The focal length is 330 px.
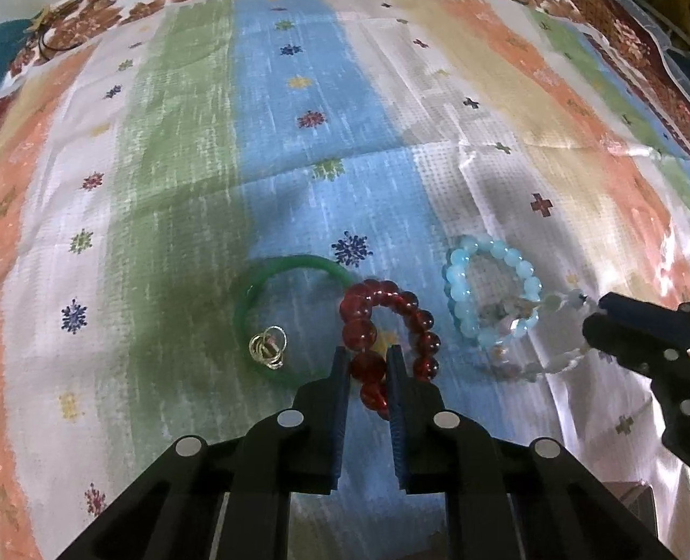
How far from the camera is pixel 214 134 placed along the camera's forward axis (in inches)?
8.53

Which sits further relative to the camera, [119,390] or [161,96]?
[161,96]

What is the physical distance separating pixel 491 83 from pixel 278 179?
0.24 metres

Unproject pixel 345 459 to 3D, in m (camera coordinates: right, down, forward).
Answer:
(-0.001, 0.087, 0.143)

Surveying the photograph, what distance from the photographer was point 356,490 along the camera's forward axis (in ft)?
0.45

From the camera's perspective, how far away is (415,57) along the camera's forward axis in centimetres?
27.1

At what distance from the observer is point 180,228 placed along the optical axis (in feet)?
0.61

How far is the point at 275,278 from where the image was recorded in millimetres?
180

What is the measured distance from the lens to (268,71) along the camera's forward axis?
0.25 meters

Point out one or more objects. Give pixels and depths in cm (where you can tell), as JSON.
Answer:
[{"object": "pale blue bead bracelet", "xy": [469, 267]}, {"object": "green bangle", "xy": [260, 288]}, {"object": "striped cloth", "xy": [308, 85], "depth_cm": 24.3}]

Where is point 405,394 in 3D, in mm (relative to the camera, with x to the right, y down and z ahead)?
(16, 32, 87)

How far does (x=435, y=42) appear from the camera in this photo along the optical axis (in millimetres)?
292

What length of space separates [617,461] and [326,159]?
0.29m

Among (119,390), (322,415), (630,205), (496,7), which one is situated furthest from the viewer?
(496,7)

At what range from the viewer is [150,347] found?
157 millimetres

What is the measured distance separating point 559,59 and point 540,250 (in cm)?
40.7

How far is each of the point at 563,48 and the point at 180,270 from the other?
24.98 inches

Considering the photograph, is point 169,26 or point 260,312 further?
point 169,26
